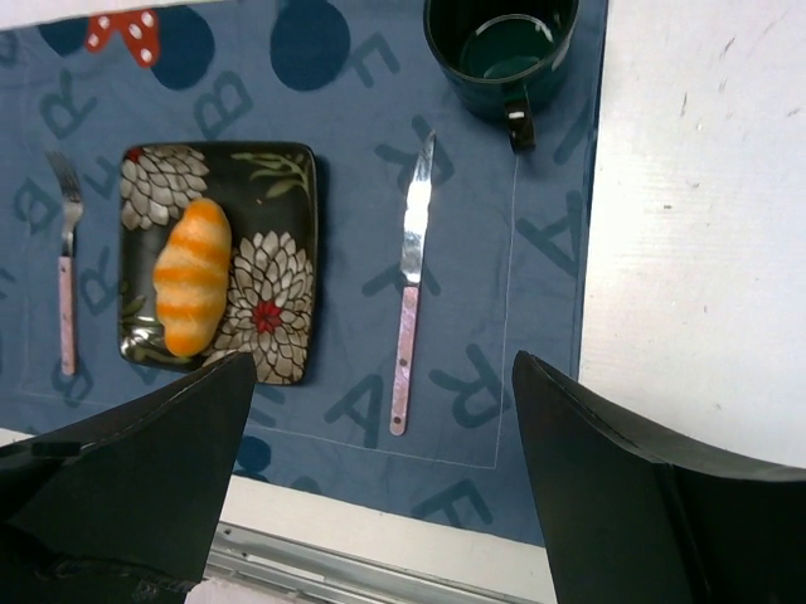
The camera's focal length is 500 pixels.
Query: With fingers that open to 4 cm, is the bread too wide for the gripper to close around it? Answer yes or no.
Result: yes
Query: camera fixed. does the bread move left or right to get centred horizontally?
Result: right
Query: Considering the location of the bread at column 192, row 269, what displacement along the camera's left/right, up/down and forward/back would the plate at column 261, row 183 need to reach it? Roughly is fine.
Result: 5 cm to the left; 7 cm down; 1 cm back
